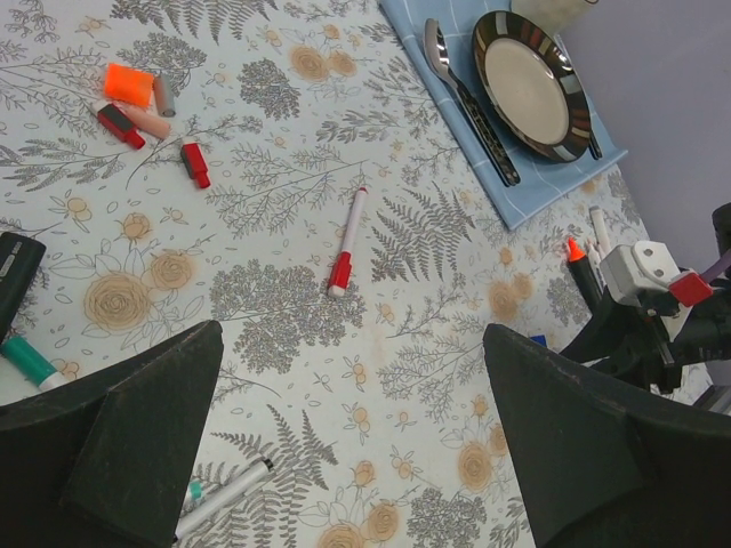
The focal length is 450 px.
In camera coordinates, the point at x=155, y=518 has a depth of 102 mm.
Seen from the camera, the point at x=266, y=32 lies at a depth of 420 mm.
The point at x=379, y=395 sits 375 mm from the camera.
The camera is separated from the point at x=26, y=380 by 260 mm.
